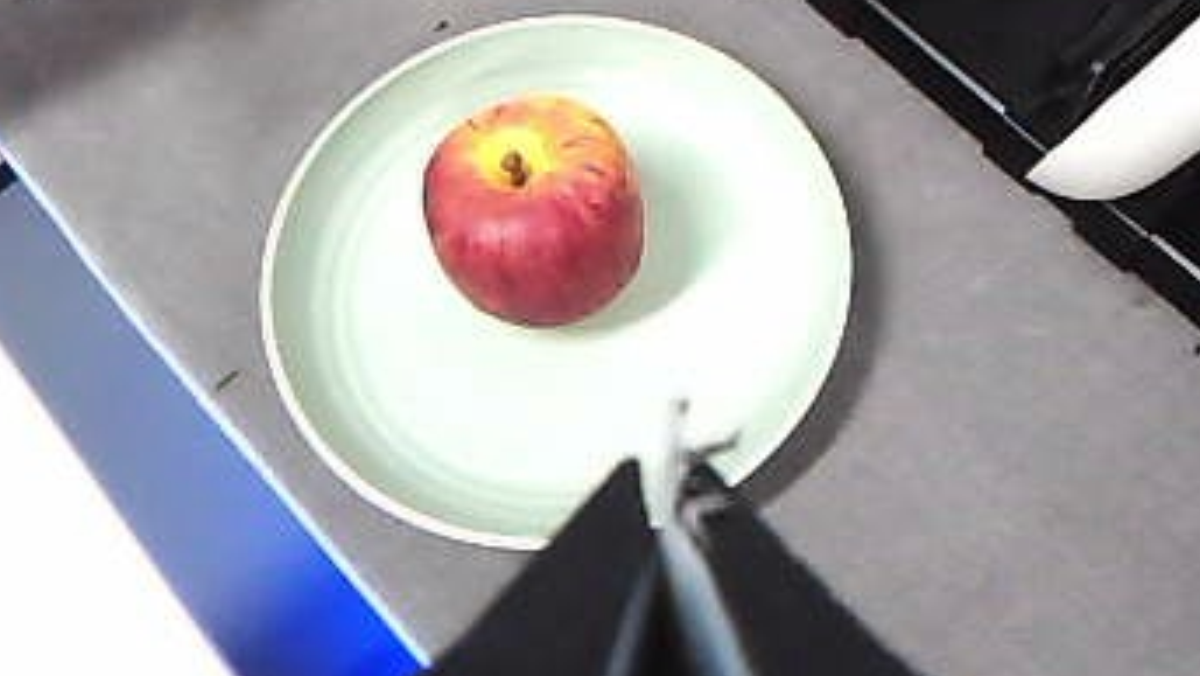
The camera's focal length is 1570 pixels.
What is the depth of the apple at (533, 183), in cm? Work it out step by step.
Real span ≈ 7.4 cm
Opposite edges: (533, 96), (533, 323)
Span in pixels = 323 − 96 = 227 px
Distance = focal length × real span ÷ span in pixels = 1570 × 7.4 ÷ 227 = 51.2 cm
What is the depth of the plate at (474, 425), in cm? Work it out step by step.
Real span ≈ 20.1 cm
Opposite edges: (271, 367), (835, 178)
Span in pixels = √((835 − 271)² + (367 − 178)²) = 595 px
Distance = focal length × real span ÷ span in pixels = 1570 × 20.1 ÷ 595 = 53.0 cm
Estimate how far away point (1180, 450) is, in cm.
51.8
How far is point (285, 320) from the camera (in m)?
0.53
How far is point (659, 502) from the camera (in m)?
0.12
